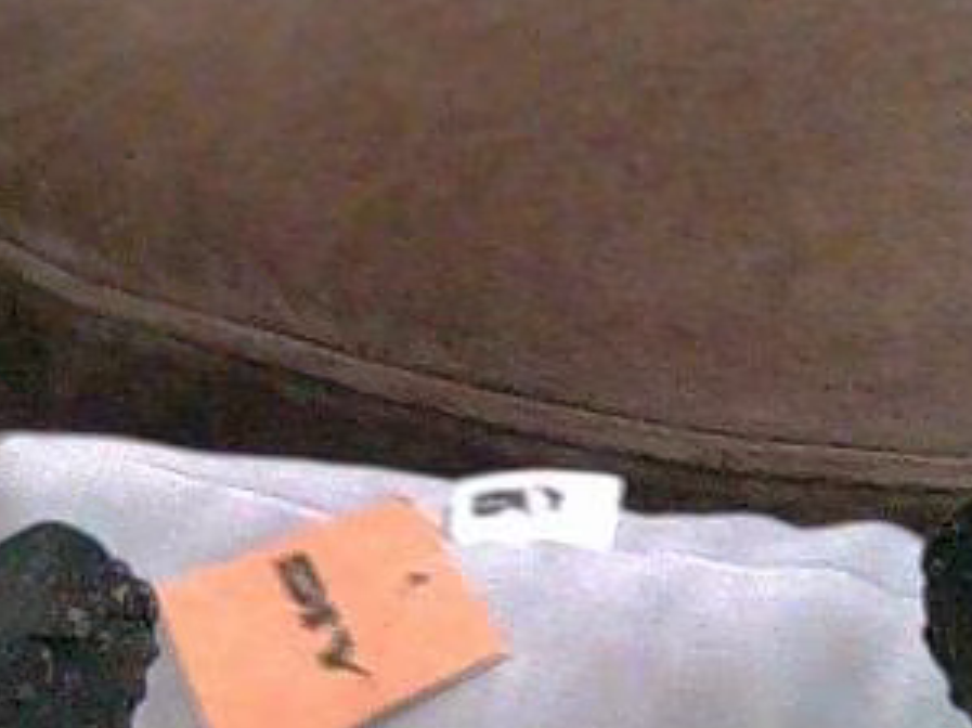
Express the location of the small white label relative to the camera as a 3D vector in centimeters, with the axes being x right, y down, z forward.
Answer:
(1.4, 0.1, 24.2)
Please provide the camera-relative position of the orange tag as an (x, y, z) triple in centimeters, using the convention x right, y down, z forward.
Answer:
(-1.8, 2.2, 23.0)
